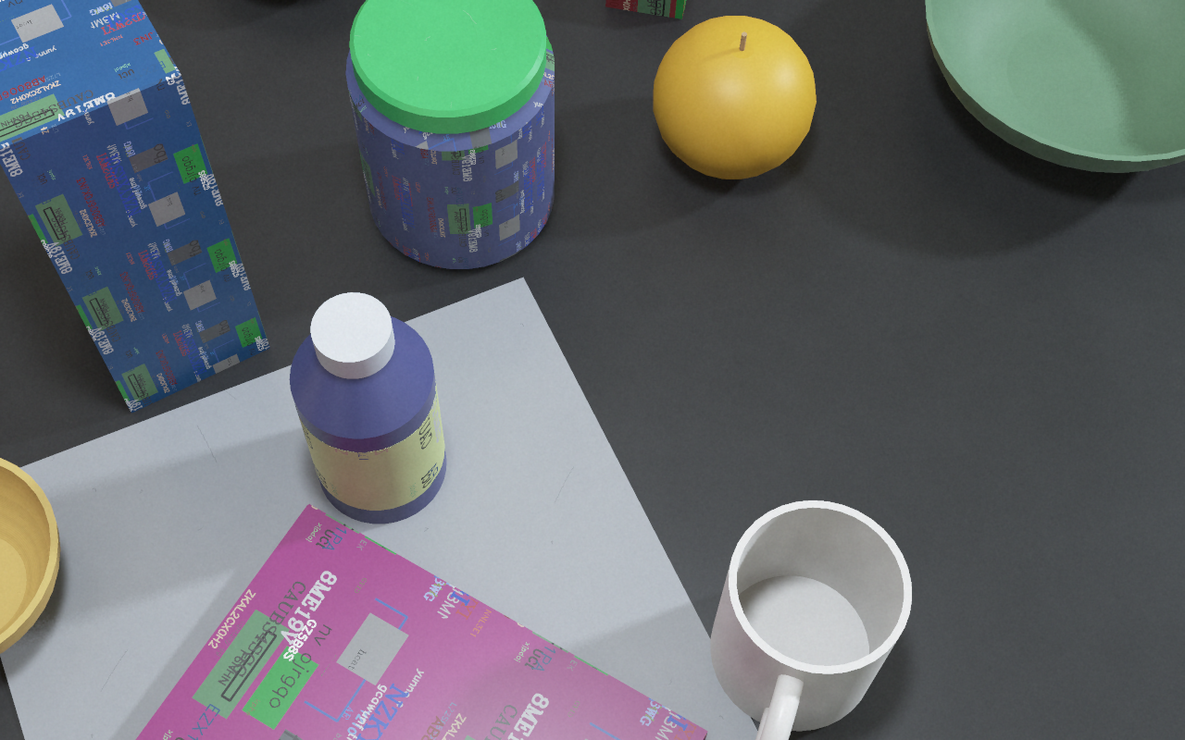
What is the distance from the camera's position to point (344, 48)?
79.9 cm

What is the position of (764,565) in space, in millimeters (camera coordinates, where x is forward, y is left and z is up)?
(644, -71, -81)

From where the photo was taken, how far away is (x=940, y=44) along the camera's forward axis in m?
0.746

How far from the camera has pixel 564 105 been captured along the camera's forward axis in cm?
78.4

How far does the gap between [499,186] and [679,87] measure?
102mm

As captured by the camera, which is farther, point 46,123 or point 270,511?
point 270,511

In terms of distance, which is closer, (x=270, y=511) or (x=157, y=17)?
(x=270, y=511)

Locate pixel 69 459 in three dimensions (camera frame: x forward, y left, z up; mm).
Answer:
(685, 229, -39)

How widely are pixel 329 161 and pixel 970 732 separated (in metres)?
0.398

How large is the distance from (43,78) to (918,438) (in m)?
0.395

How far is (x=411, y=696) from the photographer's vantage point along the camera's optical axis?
0.627 meters

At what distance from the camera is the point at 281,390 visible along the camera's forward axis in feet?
2.308

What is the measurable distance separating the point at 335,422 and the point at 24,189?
14.0 centimetres

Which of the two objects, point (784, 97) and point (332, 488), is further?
point (784, 97)

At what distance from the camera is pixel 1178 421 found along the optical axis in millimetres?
707

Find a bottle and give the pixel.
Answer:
[369,410]

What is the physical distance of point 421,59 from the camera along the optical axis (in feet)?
2.120

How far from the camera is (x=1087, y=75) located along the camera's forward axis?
2.612ft
